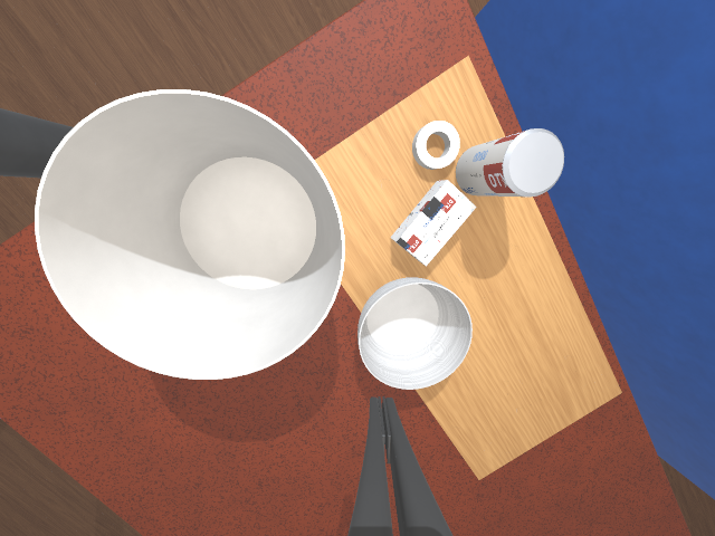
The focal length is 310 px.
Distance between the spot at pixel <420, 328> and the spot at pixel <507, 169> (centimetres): 26
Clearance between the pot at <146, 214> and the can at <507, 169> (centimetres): 18
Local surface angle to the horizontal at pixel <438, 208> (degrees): 0
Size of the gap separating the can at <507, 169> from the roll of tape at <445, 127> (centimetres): 1
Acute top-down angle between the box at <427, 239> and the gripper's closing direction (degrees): 51
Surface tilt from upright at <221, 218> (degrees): 90
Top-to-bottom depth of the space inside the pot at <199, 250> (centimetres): 17
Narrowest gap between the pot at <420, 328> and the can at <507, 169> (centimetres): 12
